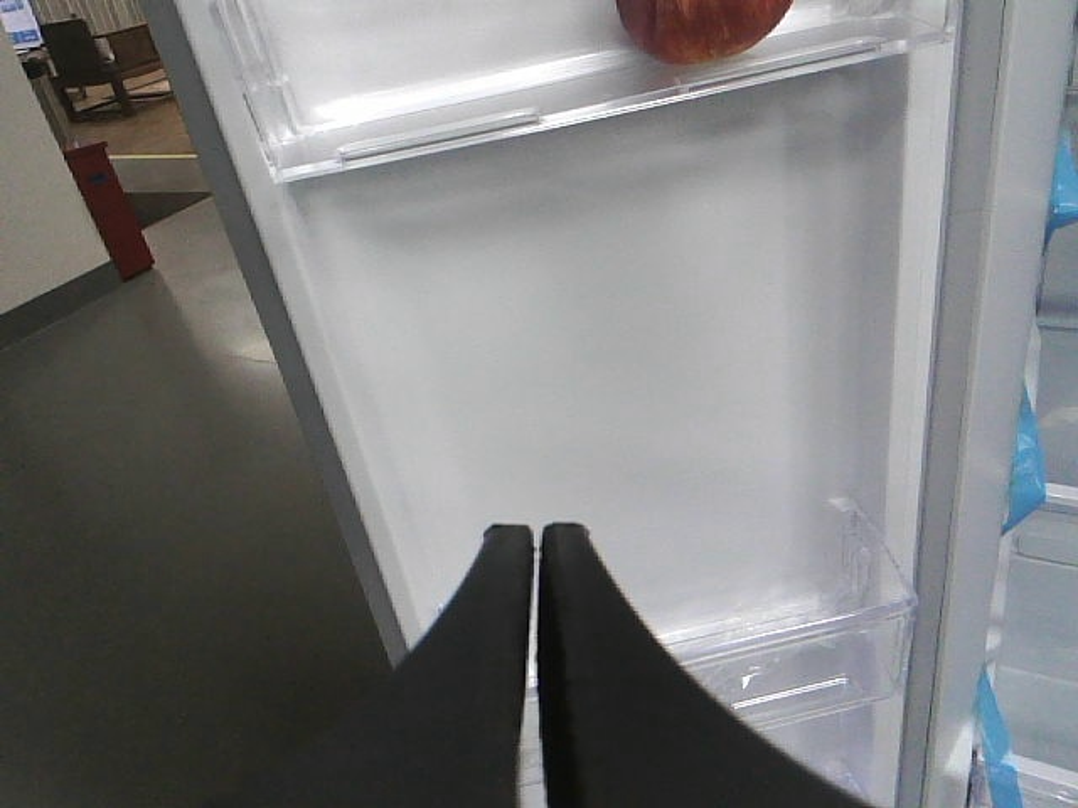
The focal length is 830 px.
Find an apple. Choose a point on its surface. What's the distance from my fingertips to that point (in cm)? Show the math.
Where the fingertips would meet: at (530, 592), depth ≈ 12.0 cm
Apple: at (701, 26), depth ≈ 31.0 cm
Ahead = object depth - fingertip depth = 31.0 - 12.0 = 19.0 cm
Right of the fingertips ≈ 6.3 cm
Down from the fingertips ≈ -16.3 cm
Straight-line distance = sqrt(ahead^2 + right^2 + down^2) = sqrt(19.0^2 + 6.3^2 + (-16.3)^2) = 25.8 cm
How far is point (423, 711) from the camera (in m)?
0.072
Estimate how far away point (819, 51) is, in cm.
33.5
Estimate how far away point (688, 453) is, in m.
0.468
